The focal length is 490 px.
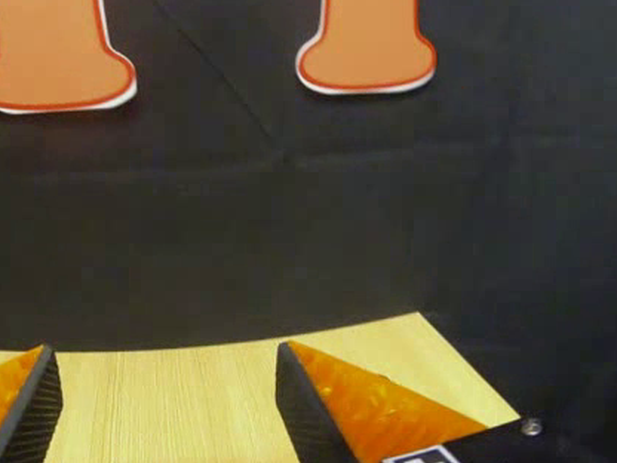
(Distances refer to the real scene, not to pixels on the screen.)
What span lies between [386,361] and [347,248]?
0.189 m

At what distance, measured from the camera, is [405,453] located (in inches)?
3.84

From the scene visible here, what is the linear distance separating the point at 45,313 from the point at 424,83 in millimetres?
538

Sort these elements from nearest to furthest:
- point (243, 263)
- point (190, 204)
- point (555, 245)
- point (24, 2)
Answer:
1. point (24, 2)
2. point (190, 204)
3. point (243, 263)
4. point (555, 245)

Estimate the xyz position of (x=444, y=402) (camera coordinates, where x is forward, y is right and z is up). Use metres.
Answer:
(0.541, 0.182, -0.241)

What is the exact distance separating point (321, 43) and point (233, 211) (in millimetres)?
216

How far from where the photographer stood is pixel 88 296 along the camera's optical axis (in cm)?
51.3

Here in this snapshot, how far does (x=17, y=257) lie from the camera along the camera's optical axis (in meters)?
0.454

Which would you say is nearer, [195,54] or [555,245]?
[195,54]

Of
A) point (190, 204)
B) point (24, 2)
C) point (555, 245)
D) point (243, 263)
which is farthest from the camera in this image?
point (555, 245)

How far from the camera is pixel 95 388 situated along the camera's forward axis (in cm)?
50.8

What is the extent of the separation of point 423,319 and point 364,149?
0.343 m

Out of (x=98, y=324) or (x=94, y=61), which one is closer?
(x=94, y=61)

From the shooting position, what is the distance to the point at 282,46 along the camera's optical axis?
0.416m

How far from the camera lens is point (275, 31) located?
1.330 ft

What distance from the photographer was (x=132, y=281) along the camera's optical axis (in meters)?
0.518

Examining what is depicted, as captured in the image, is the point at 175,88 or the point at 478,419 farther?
the point at 478,419

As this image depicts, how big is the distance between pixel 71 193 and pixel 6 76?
150 mm

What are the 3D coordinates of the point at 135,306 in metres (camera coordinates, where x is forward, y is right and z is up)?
(0.543, -0.202, -0.108)

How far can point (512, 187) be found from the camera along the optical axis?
625mm

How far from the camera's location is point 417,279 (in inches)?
26.08

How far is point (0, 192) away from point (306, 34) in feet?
1.172

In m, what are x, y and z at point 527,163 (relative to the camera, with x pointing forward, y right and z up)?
(0.611, 0.313, 0.087)
